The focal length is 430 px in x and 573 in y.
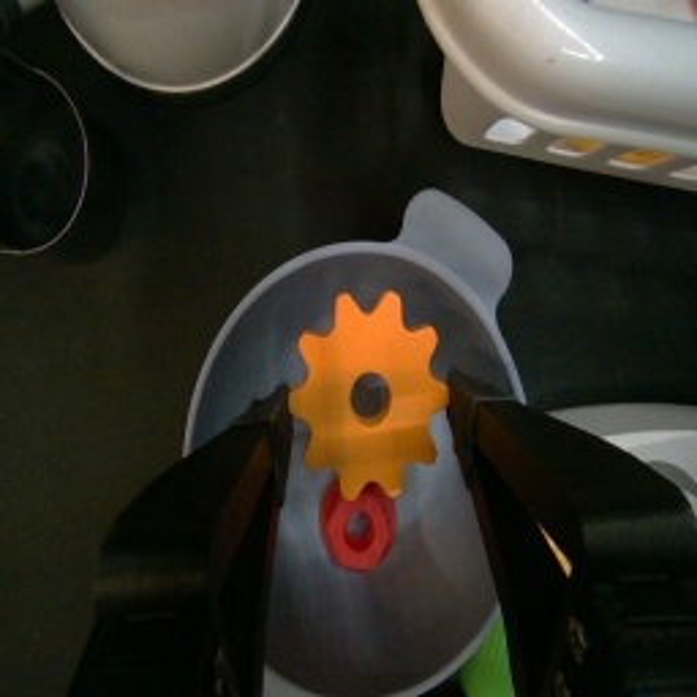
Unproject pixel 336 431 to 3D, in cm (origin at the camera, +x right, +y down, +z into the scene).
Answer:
(-0.4, 1.9, 12.6)

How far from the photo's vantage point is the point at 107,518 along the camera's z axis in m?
0.193

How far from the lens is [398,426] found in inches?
4.93

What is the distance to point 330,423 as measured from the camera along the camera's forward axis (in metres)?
0.125

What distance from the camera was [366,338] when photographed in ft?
0.406

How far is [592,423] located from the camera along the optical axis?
0.180 meters

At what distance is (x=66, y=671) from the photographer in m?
0.192

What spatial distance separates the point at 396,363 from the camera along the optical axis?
124 mm

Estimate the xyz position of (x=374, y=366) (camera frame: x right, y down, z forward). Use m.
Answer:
(0.007, 0.004, 0.124)

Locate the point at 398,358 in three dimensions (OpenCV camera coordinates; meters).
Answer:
(0.014, 0.003, 0.124)

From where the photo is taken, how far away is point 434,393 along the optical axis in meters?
0.125

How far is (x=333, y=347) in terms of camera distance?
124mm
